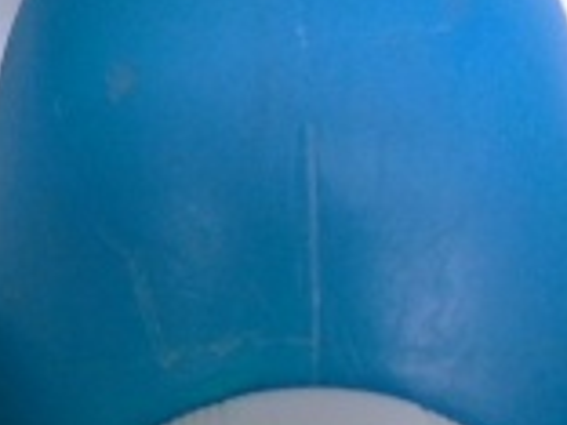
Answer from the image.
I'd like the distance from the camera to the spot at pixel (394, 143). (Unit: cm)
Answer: About 6.8 cm
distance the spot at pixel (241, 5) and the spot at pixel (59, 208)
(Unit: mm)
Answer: About 24 mm
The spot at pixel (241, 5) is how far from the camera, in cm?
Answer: About 6.9 cm
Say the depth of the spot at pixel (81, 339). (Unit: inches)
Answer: About 2.6 in
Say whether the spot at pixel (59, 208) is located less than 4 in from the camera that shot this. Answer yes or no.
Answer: Yes
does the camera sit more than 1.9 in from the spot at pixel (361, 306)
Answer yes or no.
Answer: Yes
